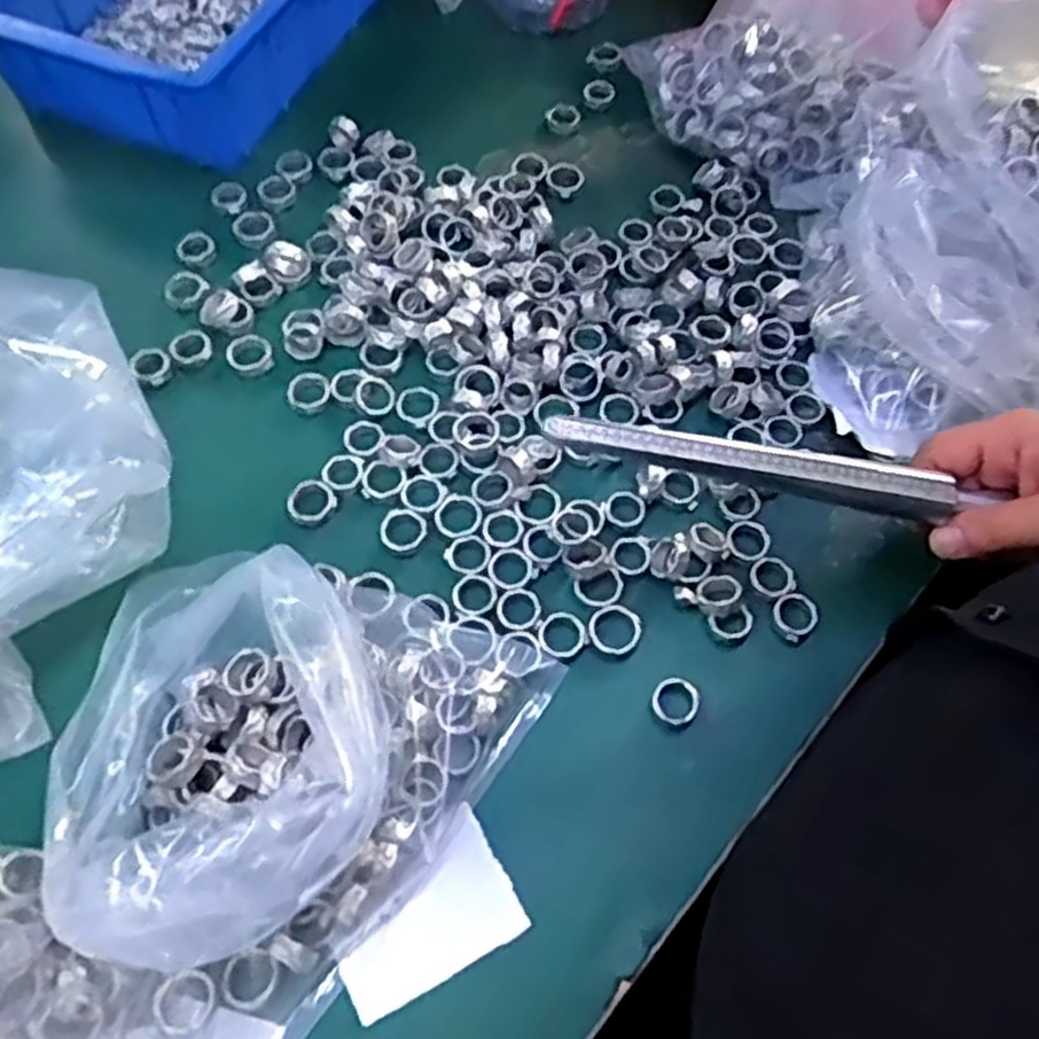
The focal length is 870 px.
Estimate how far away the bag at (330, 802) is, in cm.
34.7
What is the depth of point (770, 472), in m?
0.36
